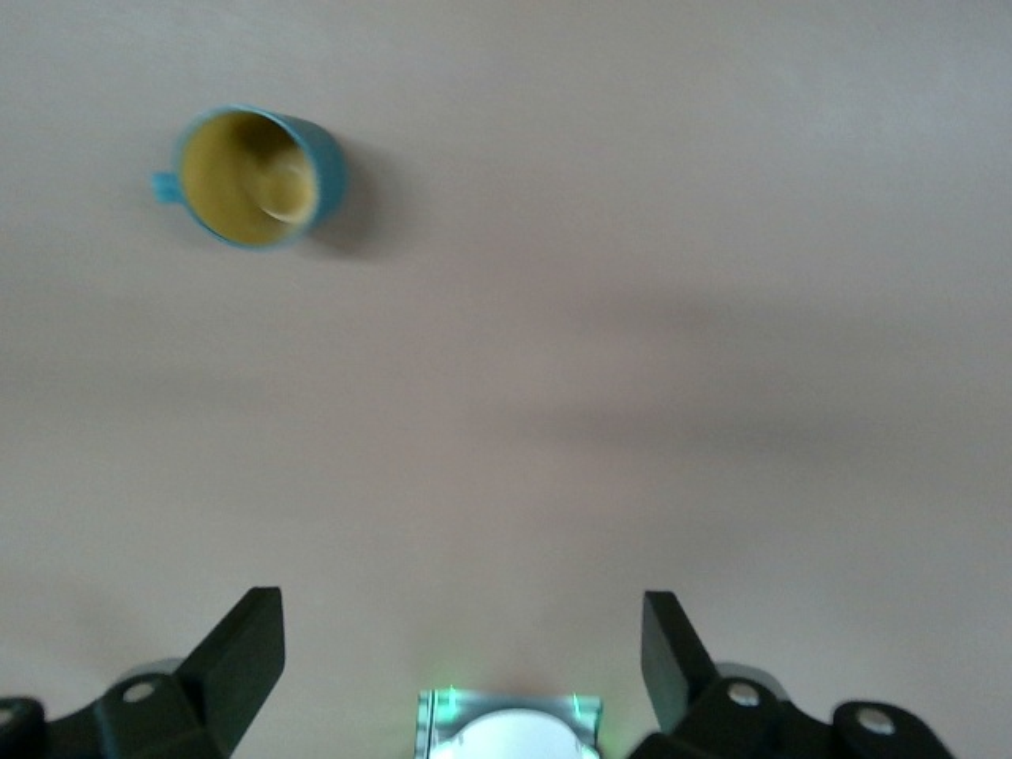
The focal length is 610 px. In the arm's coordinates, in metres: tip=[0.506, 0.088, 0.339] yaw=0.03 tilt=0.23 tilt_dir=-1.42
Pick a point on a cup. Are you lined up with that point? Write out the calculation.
Cup: at (261, 174)
Going straight down, the gripper lands at: (478, 310)
Gap right in the image ~ -0.156 m
Gap up in the image ~ 0.106 m
Image right, in the arm's axes = (cos(yaw), sin(yaw)) = (cos(0.03), sin(0.03)) = (1.000, 0.030)
Image up, in the arm's axes = (-sin(yaw), cos(yaw)) = (-0.030, 1.000)
Move = gap right * image right + gap up * image up = -0.156 * (1.000, 0.030) + 0.106 * (-0.030, 1.000) = (-0.159, 0.101) m
Target = tip + move = (0.506, 0.088) + (-0.159, 0.101) = (0.347, 0.189) m
Length of the move = sqrt((-0.159)**2 + 0.101**2) = 0.188 m
Lined up (within 0.02 m)? 0.188 >= 0.02, so no
